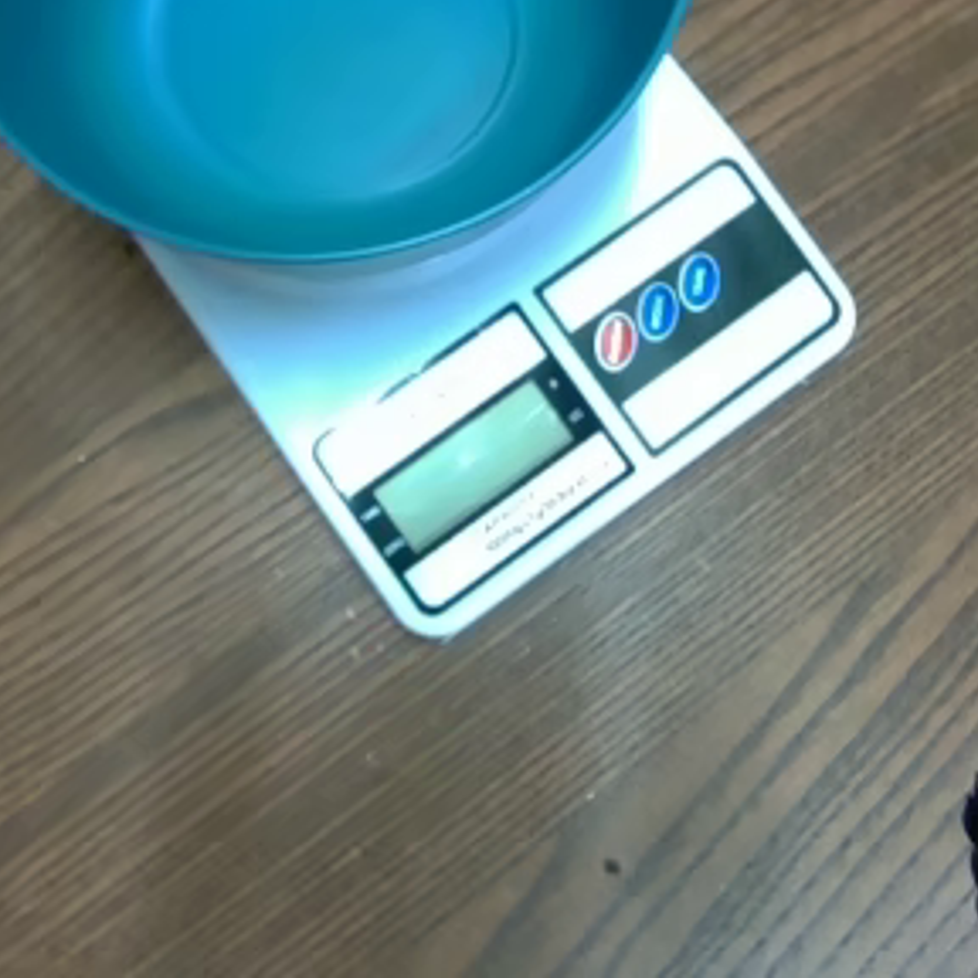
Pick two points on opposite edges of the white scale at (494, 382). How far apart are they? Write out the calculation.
Actual size ≈ 15.2 cm
Opposite edges: (282, 452), (739, 140)
Apparent size = √((739 − 282)² + (452 − 140)²) = 553 px
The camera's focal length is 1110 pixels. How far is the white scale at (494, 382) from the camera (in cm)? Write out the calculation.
Depth = focal length × actual size ÷ apparent size = 1110 × 15.2 ÷ 553 = 30.5 cm
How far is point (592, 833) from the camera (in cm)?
29.0
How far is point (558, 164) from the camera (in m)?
0.23
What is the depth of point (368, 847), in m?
0.29
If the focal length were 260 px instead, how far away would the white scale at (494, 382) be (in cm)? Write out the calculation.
Depth = focal length × actual size ÷ apparent size = 260 × 15.2 ÷ 553 = 7.1 cm
